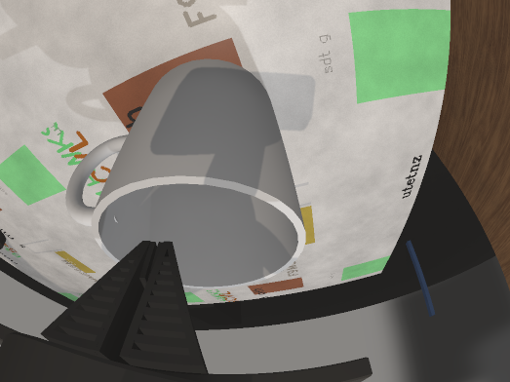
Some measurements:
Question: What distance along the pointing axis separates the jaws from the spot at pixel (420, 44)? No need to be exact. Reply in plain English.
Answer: The spot at pixel (420, 44) lies ahead of the gripper tips, along the gripper axis, by 8 centimetres.

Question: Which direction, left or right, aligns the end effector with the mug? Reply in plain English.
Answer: Compared with the jaws, the mug is off to the right.

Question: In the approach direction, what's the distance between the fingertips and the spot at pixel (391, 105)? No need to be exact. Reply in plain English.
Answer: Counting only the direction the gripper points, the spot at pixel (391, 105) is ahead of the jaw tips by 9 centimetres.

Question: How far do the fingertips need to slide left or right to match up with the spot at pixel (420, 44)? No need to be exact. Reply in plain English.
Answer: Measured sideways from the fingers, the position of the spot at pixel (420, 44) is 16 centimetres right.

